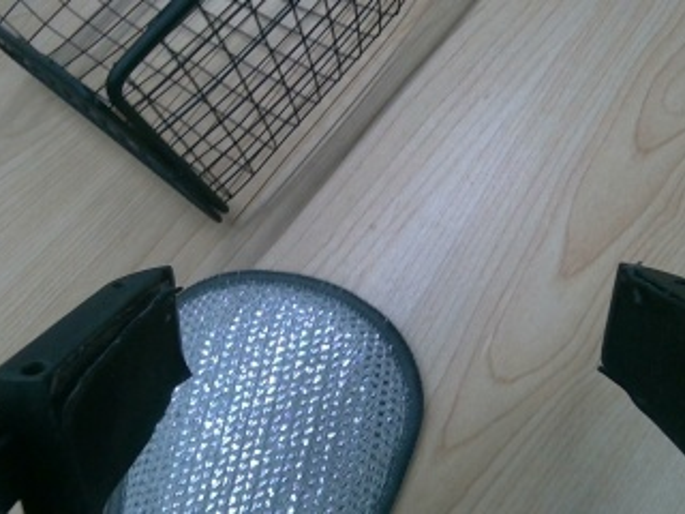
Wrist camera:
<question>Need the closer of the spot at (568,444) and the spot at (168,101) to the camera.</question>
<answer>spot at (568,444)</answer>
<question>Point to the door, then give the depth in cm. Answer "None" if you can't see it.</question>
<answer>None</answer>
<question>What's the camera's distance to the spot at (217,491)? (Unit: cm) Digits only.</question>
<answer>14.5</answer>
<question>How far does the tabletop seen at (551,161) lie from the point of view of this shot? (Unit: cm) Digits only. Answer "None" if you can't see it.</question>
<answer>17.3</answer>
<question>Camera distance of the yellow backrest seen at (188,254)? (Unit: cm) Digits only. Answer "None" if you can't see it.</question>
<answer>None</answer>
